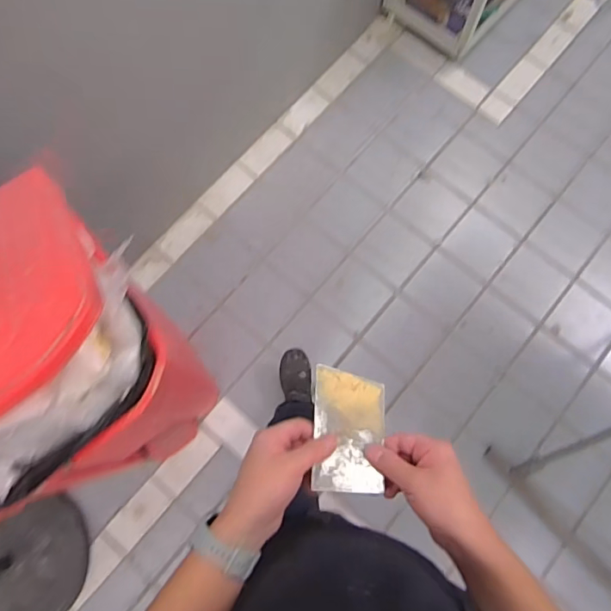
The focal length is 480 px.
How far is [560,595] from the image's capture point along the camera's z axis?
1.389 meters

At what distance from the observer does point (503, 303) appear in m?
1.597

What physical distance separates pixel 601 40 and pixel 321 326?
150.8 cm

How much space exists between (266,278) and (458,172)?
2.548 feet

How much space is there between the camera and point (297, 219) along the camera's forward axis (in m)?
1.660

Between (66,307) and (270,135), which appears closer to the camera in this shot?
(66,307)

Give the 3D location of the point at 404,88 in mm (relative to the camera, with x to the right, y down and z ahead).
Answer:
(354, -773, 1720)

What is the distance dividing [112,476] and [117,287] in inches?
34.91

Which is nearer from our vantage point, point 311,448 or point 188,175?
point 311,448

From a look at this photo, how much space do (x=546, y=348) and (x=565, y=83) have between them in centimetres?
97.7

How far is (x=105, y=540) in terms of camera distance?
1.392m

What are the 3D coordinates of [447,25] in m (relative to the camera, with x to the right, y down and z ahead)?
(0.521, -1.032, 1.781)

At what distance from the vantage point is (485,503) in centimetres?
146.1

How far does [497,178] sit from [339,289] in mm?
704

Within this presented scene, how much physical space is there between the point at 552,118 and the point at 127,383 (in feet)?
5.706

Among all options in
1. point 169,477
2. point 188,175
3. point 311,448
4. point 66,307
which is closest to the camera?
point 311,448

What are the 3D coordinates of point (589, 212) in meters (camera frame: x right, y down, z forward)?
(0.992, -0.327, 1.692)

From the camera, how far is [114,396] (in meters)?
0.719

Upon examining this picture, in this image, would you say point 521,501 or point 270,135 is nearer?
point 521,501

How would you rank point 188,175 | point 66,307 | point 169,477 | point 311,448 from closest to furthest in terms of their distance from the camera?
point 311,448
point 66,307
point 169,477
point 188,175

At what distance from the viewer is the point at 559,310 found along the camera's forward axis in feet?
5.327

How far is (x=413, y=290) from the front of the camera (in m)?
1.627

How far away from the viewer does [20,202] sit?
0.715m
